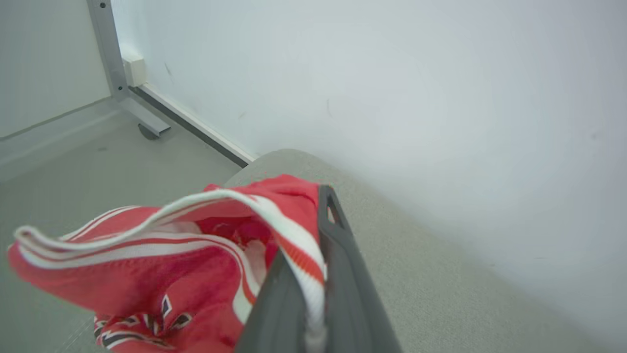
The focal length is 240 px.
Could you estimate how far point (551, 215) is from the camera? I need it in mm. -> Close to 451 millimeters.
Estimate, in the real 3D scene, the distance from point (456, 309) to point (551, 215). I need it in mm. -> Estimated: 313 millimeters.
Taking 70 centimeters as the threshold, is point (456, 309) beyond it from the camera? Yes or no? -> no
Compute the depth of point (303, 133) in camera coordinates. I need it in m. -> About 0.547 meters.
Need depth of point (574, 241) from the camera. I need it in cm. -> It's about 46.2 centimeters away.
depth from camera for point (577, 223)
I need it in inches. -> About 17.3 inches from the camera.
